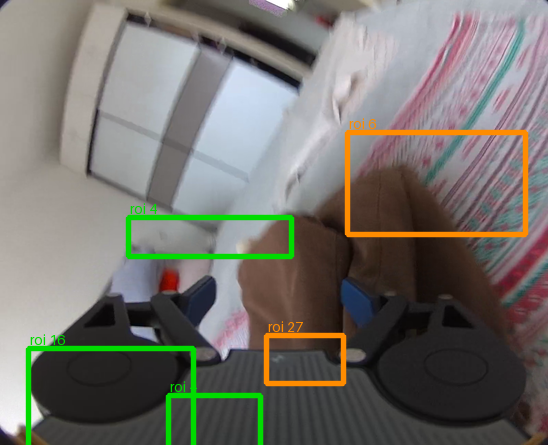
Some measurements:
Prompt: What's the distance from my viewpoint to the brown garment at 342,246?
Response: The camera is separated from the brown garment at 342,246 by 18.4 cm.

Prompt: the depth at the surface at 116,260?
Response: In this image, the depth of the surface at 116,260 is roughly 174.0 cm.

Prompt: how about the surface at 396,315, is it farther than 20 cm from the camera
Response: No

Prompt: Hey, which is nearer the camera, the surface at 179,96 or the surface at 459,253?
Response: Weighing the surface at 179,96 against the surface at 459,253 for camera distance, the nearer is the surface at 459,253.

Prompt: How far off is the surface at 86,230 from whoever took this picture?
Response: The distance from the camera to the surface at 86,230 is 172.5 cm.

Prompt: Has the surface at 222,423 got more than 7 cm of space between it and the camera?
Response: No

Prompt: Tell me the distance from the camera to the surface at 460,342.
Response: The range from the camera to the surface at 460,342 is 5.2 cm.

